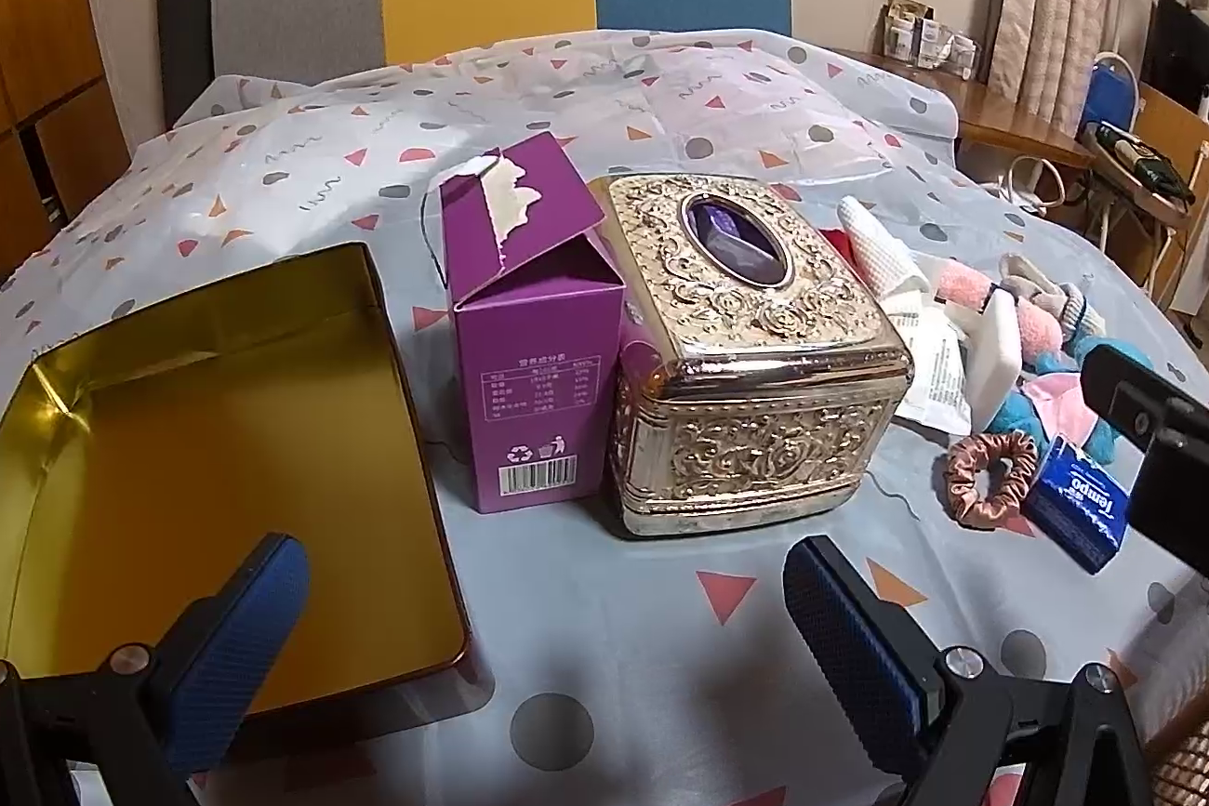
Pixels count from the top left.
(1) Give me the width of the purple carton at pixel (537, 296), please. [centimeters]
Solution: 5.8 centimeters
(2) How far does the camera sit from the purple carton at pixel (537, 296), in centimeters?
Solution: 18.9 centimeters
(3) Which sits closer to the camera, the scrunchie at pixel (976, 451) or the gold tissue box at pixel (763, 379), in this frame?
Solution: The gold tissue box
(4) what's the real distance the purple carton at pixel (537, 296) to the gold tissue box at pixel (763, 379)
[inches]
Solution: 3.3 inches
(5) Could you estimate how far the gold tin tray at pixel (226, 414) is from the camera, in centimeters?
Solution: 31.1 centimeters
